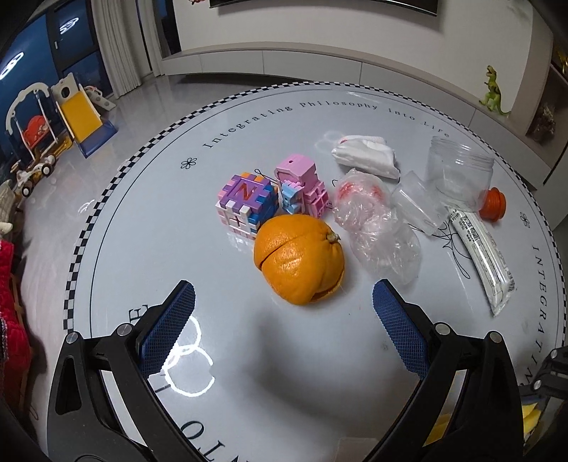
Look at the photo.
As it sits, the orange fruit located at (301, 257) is 1.8 inches tall.
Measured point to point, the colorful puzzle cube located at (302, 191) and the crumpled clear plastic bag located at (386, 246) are 3.0 inches apart.
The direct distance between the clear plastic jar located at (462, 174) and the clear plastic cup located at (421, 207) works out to 2.3 inches.
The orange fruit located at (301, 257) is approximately 2.1 inches in width.
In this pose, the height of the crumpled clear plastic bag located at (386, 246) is 1.7 inches.
